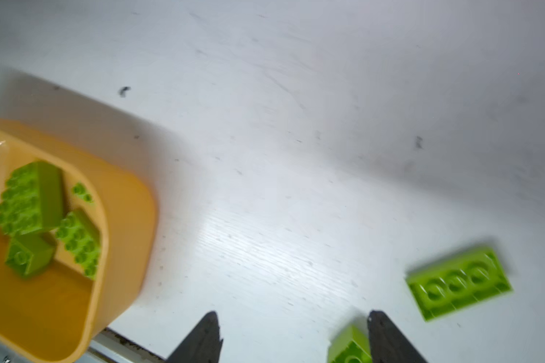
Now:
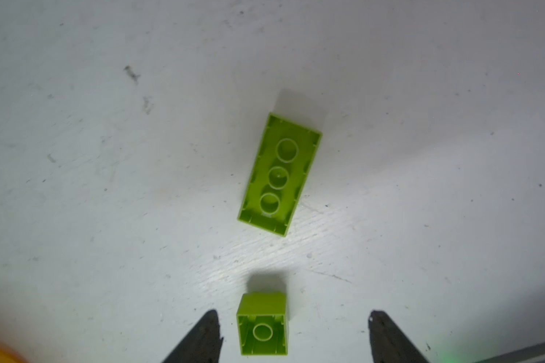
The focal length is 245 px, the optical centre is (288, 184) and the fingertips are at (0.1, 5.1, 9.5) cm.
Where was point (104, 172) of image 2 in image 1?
[340, 172]
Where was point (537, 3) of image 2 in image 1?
out of view
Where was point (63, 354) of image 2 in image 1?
[186, 239]
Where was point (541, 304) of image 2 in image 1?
out of view
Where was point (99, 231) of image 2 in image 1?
[298, 197]
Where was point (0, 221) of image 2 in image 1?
[245, 134]
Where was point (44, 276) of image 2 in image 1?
[233, 187]
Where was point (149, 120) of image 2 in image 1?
[401, 174]
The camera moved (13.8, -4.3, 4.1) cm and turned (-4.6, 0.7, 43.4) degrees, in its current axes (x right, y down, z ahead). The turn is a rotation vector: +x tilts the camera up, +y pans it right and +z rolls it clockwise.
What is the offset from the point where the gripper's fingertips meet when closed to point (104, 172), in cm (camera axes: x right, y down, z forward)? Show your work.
Match in image 1: (340, 172)
Lens distortion: small
Corrected for the turn = (340, 172) rotated by (4.6, -0.7, -43.4) degrees = (308, 122)
Disparity in x = 308 - 104 = 204 px
Pixels from centre = 308 - 288 = 20 px
Depth = (focal length · move right - pixels from centre · move ahead) / disparity = (245 · 13.8 - 20 · 4.1) / 204 = (3381 - 82) / 204 = 3299 / 204 = 16.2 cm
Right of the camera = (x - centre x) · depth / focal length = (104 - 288) · 16.2 / 245 = -12.2 cm
Down from the camera = (y - centre y) · depth / focal length = (172 - 184) · 16.2 / 245 = -0.8 cm
From the fingertips = (right, down, depth) - fingertips = (-12.2, -0.8, 16.2) - (0.1, 5.1, 9.5) = (-12.3, -5.9, 6.7) cm
Is that point where the fingertips would close? no
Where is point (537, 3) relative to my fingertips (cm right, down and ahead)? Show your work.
Match in image 1: out of view, so can't triangulate
Estimated depth ≈ 13.1 cm
Right of the camera ≈ 13.4 cm
Down from the camera ≈ -9.1 cm
From the fingertips = (right, down, depth) - fingertips = (13.4, -9.1, 13.1) - (0.1, 5.1, 9.5) = (13.3, -14.2, 3.6) cm
Is that point where the fingertips would close? no
